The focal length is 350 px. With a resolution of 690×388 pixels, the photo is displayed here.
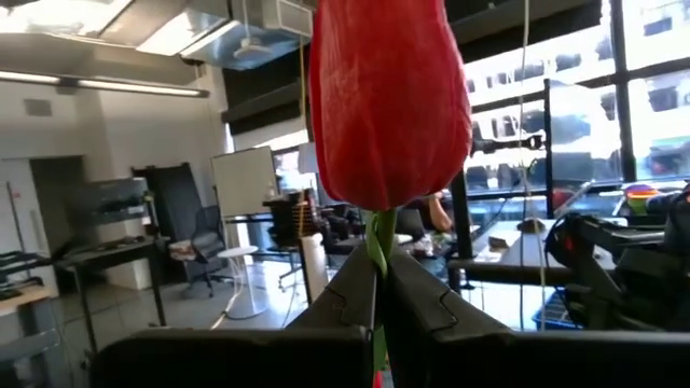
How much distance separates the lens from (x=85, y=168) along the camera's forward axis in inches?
150.62

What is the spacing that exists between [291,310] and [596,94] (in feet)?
10.371

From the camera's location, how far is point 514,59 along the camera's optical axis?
2.823 m

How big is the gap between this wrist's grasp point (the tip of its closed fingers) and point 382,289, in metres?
0.024

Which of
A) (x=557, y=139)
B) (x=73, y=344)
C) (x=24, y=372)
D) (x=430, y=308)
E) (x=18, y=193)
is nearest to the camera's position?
(x=430, y=308)

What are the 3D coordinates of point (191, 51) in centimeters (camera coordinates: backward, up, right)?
(-334.1, 141.0, -151.2)

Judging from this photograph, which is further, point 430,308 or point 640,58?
point 640,58

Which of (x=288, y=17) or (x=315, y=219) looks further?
(x=288, y=17)

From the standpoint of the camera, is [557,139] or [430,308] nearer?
[430,308]

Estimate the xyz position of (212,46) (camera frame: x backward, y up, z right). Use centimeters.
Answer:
(-331.5, 143.9, -129.3)

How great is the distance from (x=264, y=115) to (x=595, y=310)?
14.146 ft

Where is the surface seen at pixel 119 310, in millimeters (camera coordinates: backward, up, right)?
(-3480, -1141, -2305)

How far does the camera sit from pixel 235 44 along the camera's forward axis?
3320mm

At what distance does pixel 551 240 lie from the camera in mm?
728

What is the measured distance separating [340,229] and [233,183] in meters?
2.104

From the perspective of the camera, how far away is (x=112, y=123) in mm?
3905

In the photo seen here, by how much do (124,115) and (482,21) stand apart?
12.666 feet

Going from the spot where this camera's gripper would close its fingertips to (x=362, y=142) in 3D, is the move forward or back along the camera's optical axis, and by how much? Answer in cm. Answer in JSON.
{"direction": "back", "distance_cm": 3.5}

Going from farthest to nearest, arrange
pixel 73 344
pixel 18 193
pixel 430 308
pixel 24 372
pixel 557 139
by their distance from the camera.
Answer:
1. pixel 18 193
2. pixel 73 344
3. pixel 24 372
4. pixel 557 139
5. pixel 430 308

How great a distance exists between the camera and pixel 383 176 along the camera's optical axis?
77 mm

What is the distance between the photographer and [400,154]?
7.6 centimetres

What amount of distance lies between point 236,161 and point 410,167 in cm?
435.5

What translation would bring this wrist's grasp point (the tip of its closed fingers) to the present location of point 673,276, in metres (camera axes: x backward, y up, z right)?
(-0.277, -0.069, 0.353)

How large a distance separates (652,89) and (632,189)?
2.745 feet

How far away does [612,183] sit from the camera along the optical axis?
2676mm

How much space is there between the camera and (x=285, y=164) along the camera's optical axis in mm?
4178

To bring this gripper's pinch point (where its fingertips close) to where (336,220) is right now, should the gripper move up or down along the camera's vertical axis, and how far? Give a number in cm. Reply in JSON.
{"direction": "down", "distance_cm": 15.7}
